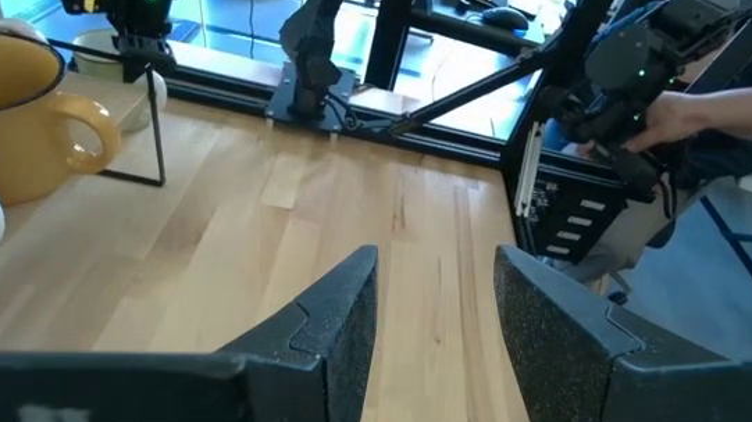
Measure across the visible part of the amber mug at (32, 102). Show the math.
Physical span ≈ 12.8 cm
Endpoints: (32, 40), (32, 199)
Span in pixels = 199 − 40 = 159 px
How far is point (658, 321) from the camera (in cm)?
180.0
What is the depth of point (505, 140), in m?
0.830
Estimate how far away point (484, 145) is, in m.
0.825
